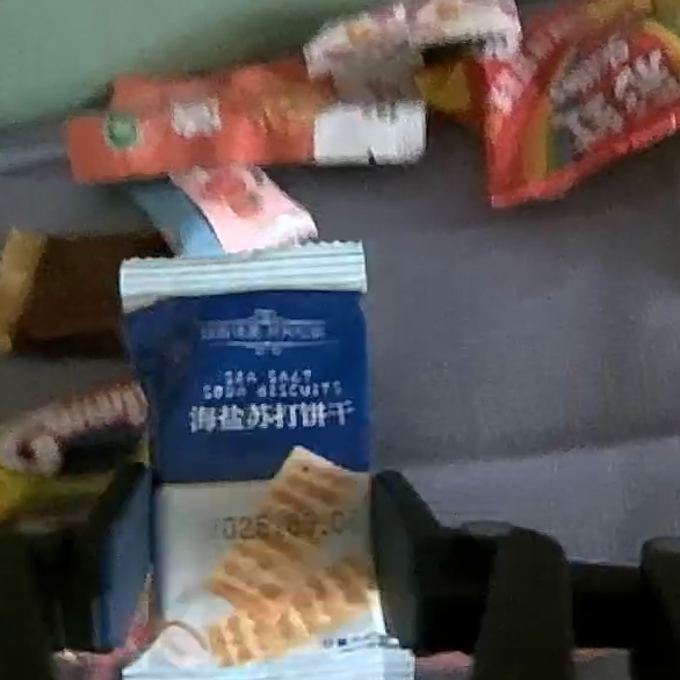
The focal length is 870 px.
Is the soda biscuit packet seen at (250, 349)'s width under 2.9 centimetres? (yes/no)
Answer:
No.
